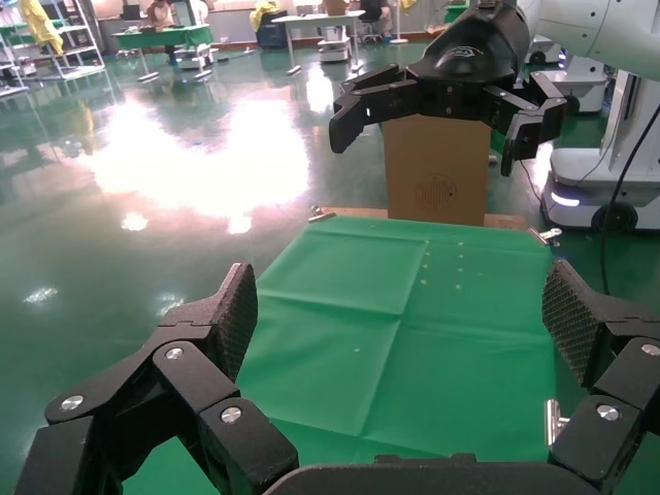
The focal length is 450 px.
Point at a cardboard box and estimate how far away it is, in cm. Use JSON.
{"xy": [434, 146], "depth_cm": 172.4}
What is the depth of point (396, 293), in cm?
90.3
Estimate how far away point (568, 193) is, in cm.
231.7
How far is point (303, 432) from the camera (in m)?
0.645
